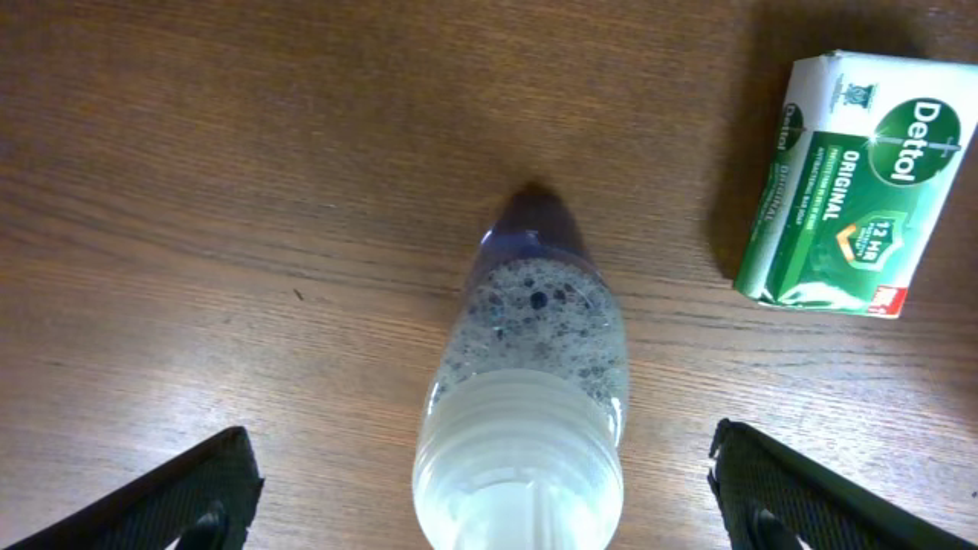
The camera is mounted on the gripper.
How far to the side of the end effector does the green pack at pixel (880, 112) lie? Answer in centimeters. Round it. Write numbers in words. Right: thirteen centimetres.
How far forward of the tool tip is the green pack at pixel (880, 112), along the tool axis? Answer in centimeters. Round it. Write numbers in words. Ten centimetres.
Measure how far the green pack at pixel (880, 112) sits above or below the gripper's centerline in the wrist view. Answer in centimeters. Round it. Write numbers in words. Up: five centimetres.
